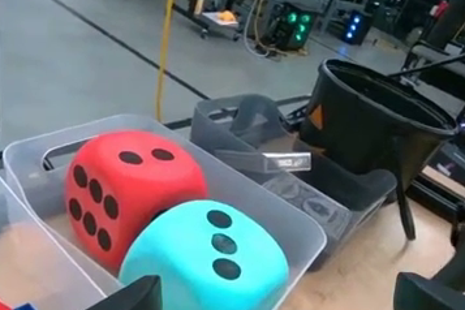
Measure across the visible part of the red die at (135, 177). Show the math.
True span ≈ 10.1 cm
Edges: (73, 230), (176, 144)
Apparent span = √((176 − 73)² + (230 − 144)²) = 134 px
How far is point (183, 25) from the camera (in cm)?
395.5
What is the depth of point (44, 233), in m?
0.223
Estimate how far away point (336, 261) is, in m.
0.429
